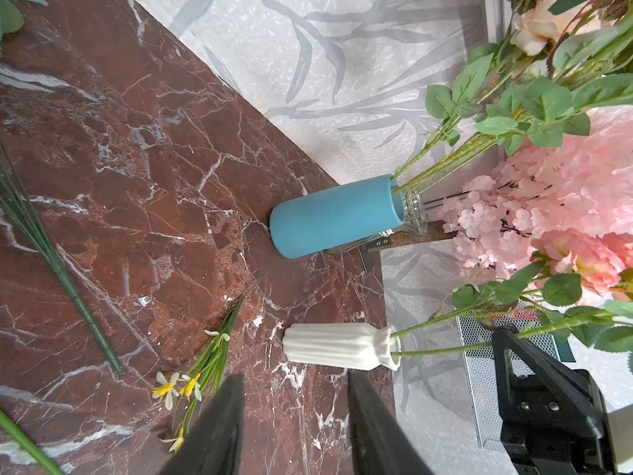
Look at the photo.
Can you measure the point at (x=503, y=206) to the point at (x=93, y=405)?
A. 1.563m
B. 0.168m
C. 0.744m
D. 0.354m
C
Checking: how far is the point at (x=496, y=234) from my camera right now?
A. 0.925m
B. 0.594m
B
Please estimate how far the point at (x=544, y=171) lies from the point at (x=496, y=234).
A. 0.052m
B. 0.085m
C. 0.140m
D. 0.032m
C
